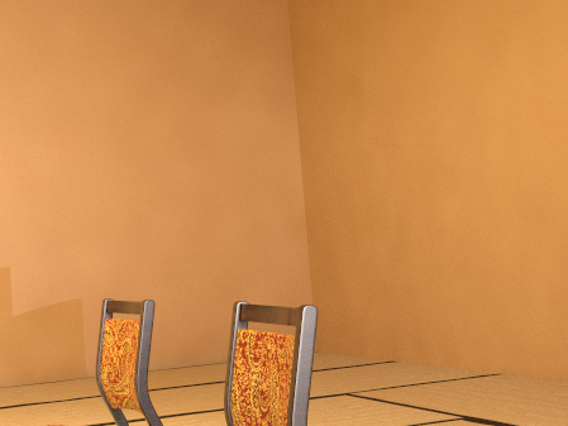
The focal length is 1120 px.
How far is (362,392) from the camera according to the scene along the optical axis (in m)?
5.03

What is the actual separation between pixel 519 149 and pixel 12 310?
2.99 m

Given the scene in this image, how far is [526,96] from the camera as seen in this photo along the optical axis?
16.7 ft

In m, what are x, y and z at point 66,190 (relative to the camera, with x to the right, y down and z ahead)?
(-1.28, -0.14, 6.54)

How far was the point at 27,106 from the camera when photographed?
21.2 ft

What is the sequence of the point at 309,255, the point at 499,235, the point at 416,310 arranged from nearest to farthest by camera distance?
the point at 499,235
the point at 416,310
the point at 309,255

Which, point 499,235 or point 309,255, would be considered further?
point 309,255

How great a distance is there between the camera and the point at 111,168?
262 inches

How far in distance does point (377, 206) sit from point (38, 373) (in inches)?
85.3

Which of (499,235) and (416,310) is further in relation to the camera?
(416,310)

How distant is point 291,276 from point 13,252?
69.8 inches

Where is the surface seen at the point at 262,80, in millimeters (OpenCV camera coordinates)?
(-140, -833, 7106)

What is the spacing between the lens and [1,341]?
20.7 ft

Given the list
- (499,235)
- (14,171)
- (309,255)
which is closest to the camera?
(499,235)

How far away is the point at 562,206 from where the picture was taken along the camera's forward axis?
4.91 m

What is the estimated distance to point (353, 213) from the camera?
6586 mm

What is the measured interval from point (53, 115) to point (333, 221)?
1.79 meters

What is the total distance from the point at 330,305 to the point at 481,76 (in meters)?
2.05

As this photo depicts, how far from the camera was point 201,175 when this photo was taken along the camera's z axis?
271 inches

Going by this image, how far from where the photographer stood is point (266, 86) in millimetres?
7115

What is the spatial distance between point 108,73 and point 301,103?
124cm

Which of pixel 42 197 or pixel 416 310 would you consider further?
pixel 42 197

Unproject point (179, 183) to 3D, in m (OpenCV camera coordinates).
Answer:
(-0.64, -0.18, 6.83)
